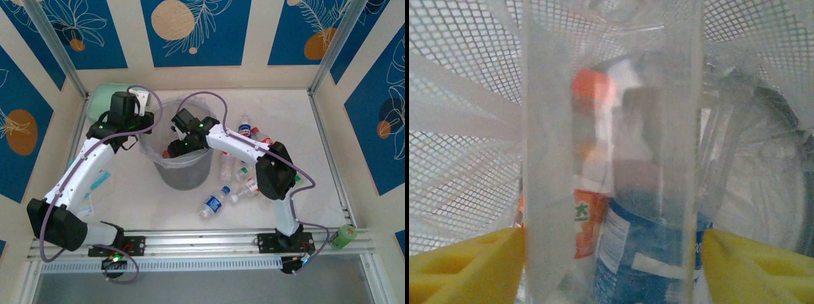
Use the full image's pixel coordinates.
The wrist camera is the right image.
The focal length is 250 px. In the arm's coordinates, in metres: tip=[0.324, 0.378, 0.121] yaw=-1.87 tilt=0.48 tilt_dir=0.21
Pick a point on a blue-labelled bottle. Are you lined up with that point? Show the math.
Blue-labelled bottle: pixel (643, 254)
Spot straight below the gripper: (645, 189)
Error right in the image: about 0.006 m
Error up in the image: about -0.025 m
Image right, in the arm's axes = (cos(yaw), sin(yaw)) = (cos(-1.87), sin(-1.87)) = (-0.295, -0.956)
Image up, in the arm's axes = (-sin(yaw), cos(yaw)) = (0.956, -0.295)
Move = error right * image right + error up * image up = 0.006 * (-0.295, -0.956) + (-0.025) * (0.956, -0.295) = (-0.026, 0.002) m
Target = tip + move = (0.324, 0.378) + (-0.026, 0.002) = (0.298, 0.380) m
Distance to move = sqrt((-0.026)^2 + 0.002^2) = 0.026 m
Lined up (within 0.02 m)? 0.026 >= 0.02, so no
